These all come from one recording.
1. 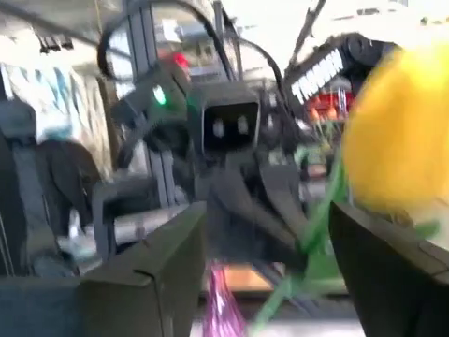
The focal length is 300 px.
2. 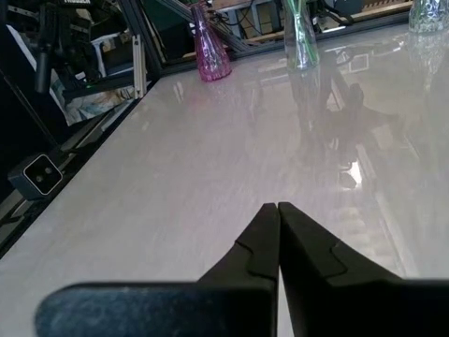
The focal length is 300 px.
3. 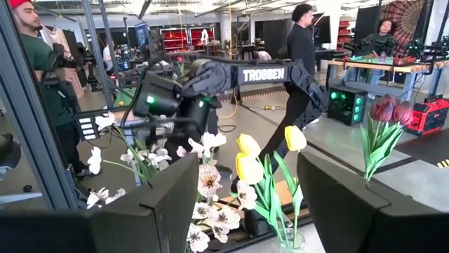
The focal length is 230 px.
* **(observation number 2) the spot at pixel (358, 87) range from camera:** 412mm
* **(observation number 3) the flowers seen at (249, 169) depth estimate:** 307mm
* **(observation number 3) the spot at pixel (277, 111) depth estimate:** 3754mm
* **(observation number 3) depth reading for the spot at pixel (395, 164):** 2239mm
